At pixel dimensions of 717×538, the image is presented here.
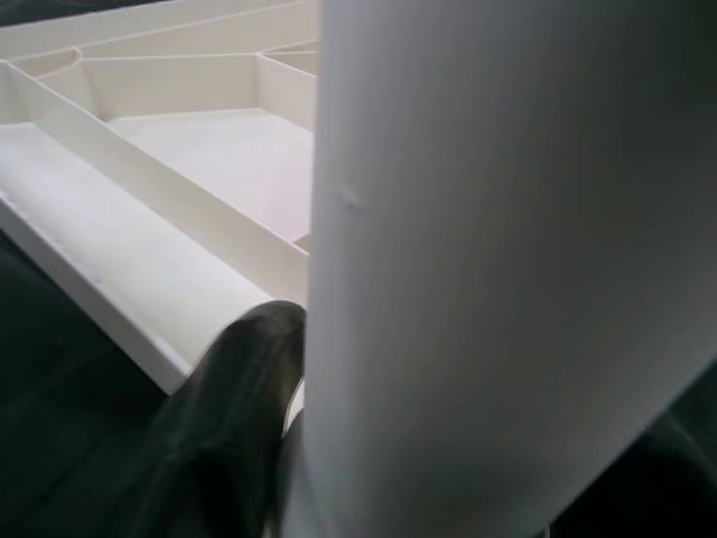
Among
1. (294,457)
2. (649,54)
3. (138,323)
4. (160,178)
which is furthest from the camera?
(160,178)

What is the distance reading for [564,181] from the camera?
46 mm

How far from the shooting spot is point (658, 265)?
0.167 feet

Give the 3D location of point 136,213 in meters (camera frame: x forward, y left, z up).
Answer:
(0.197, 0.097, 0.021)

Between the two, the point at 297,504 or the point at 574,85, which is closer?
the point at 574,85

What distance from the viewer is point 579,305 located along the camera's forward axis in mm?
53

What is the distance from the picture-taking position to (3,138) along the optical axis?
236 mm

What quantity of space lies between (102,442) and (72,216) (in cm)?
10.6

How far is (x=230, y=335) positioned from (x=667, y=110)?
65 mm

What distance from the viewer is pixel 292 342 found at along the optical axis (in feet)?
0.24

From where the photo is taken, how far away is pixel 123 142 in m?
0.20

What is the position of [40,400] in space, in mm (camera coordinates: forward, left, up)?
(134, 94, -41)

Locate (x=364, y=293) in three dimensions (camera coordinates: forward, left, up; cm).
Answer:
(5.8, -0.1, -0.4)

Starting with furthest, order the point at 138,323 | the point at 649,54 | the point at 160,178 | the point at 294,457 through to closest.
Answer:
the point at 160,178 → the point at 138,323 → the point at 294,457 → the point at 649,54

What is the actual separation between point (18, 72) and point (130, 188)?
102 mm

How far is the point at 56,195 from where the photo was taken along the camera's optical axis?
0.20 meters

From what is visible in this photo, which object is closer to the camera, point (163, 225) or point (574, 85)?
point (574, 85)

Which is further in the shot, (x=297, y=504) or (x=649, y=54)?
(x=297, y=504)

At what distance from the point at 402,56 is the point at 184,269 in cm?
14.5

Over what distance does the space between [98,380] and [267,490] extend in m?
0.10

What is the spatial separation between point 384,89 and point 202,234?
146mm

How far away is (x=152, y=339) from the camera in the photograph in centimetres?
13.2

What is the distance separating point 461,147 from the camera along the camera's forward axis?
4.7 cm
